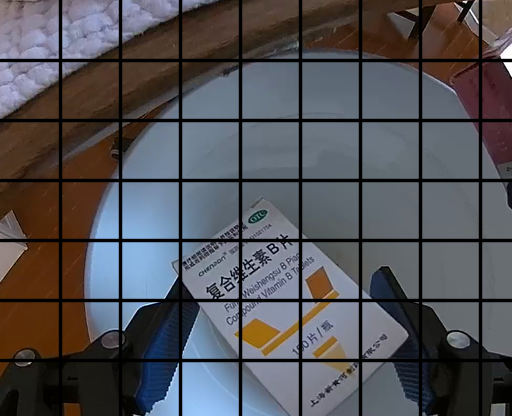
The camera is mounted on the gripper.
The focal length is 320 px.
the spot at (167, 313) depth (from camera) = 89 millimeters
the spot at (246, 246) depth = 95 millimeters
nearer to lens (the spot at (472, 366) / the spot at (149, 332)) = The spot at (472, 366)
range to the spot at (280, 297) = 85 millimeters
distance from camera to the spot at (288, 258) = 91 millimeters
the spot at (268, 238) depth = 96 millimeters
